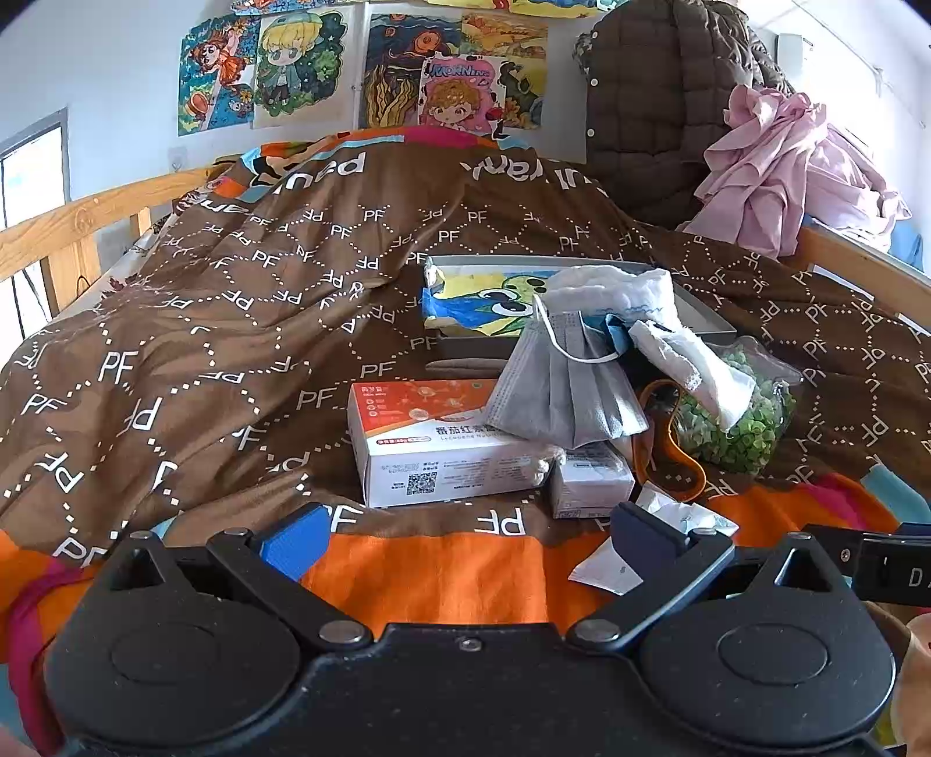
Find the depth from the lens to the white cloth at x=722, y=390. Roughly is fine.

approx. 11 in

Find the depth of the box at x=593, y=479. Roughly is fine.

approx. 11 in

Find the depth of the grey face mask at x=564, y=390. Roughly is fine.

approx. 11 in

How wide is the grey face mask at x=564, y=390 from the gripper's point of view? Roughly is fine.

approx. 4 in

